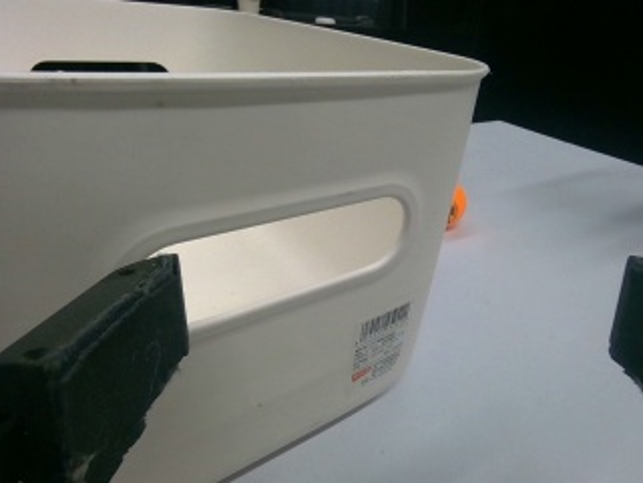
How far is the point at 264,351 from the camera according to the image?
0.493 feet

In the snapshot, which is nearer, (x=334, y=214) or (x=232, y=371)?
(x=232, y=371)

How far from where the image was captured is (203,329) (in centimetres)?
12.7

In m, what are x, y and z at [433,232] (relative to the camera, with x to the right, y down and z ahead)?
(0.046, -0.004, 0.176)

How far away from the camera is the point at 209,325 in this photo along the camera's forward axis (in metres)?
0.129

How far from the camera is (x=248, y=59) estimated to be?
0.306 metres

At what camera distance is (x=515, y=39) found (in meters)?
0.792

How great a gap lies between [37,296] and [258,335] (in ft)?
0.206

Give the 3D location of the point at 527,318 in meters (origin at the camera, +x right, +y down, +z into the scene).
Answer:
(0.134, 0.050, 0.272)

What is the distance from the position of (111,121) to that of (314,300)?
0.085m

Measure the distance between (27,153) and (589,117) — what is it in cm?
82.4

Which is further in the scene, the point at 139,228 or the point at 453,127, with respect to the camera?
the point at 453,127

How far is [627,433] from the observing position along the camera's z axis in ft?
0.651

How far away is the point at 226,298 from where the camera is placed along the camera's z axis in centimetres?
27.3

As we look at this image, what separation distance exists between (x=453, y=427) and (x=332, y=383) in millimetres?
66

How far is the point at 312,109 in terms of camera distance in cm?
11.8

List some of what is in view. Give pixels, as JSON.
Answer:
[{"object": "ball", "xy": [455, 208]}]
